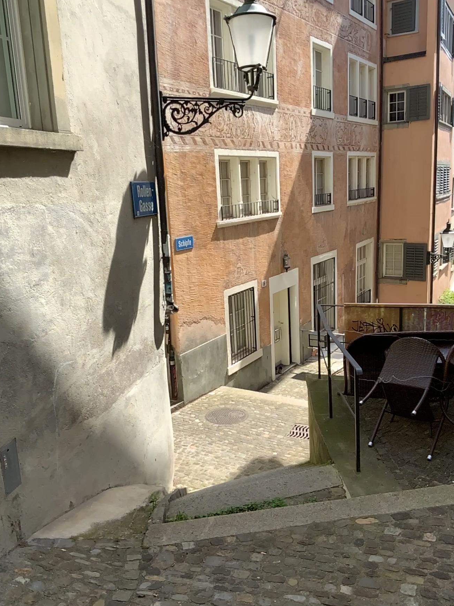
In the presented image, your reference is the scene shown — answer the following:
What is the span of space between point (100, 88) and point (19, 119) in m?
0.94

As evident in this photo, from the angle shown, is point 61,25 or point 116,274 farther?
point 116,274

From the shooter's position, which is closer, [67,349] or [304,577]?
[304,577]

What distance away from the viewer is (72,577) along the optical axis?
118 inches

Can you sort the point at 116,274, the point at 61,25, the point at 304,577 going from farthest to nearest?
the point at 116,274
the point at 61,25
the point at 304,577

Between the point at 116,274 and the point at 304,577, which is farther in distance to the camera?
the point at 116,274

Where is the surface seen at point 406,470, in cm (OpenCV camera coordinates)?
(142, 132, 436)

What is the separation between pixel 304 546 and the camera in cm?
331

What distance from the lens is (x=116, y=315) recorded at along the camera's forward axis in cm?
460

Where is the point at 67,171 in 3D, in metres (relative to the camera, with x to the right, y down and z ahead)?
(-1.05, -0.86, 3.69)

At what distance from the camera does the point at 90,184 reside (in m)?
4.08

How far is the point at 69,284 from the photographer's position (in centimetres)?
386

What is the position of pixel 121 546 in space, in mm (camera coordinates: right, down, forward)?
(-643, 1485, 3385)

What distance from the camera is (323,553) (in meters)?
3.20

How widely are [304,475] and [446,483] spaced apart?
1041 millimetres

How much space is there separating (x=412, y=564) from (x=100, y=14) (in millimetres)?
4290

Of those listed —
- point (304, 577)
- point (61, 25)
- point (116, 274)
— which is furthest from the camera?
point (116, 274)

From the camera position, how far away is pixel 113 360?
4.57 meters

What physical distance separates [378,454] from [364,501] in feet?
3.30

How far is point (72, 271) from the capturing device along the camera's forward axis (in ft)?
12.7

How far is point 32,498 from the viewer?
3470 millimetres

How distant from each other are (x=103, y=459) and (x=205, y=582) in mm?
1724

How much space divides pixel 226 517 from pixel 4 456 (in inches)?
60.1
